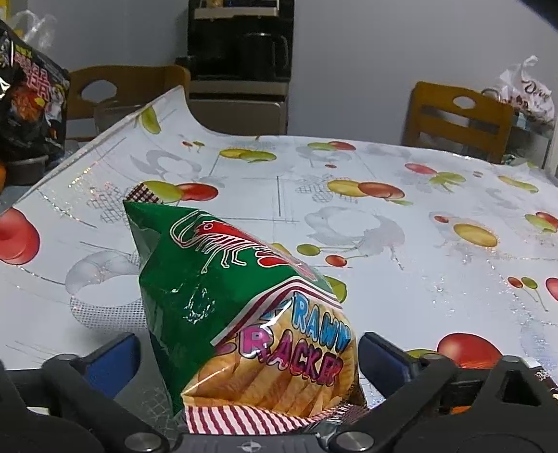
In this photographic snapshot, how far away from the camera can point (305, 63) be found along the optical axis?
1367 mm

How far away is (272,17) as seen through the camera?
1194mm

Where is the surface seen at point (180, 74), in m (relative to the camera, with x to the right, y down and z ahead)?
(-0.181, -0.291, 0.620)

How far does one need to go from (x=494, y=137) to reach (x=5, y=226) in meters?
1.469

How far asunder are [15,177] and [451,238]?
0.558m

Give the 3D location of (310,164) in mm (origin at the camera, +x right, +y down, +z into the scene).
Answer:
(48, -92, 529)

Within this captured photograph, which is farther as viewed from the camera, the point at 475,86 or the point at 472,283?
the point at 475,86

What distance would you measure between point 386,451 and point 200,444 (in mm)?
36

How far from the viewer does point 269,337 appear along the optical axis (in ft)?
0.313

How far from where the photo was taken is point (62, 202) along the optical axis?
0.955 feet

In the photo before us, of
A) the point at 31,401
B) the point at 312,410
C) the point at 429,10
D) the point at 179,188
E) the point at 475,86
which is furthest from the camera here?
the point at 475,86

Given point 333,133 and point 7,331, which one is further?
point 333,133

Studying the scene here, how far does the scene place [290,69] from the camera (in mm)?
1309

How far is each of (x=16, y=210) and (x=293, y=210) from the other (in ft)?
0.889

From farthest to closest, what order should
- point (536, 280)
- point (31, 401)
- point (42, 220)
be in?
point (536, 280), point (42, 220), point (31, 401)

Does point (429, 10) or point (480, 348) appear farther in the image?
point (429, 10)

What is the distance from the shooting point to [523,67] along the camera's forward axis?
1.120m

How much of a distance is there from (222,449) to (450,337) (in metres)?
0.207

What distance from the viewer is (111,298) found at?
228 millimetres

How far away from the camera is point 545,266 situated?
0.309 metres

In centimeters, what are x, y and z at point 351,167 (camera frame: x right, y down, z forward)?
(11.0, -9.0, 53.3)

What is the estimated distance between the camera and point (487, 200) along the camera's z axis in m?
0.471

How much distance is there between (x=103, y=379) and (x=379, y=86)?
1513mm
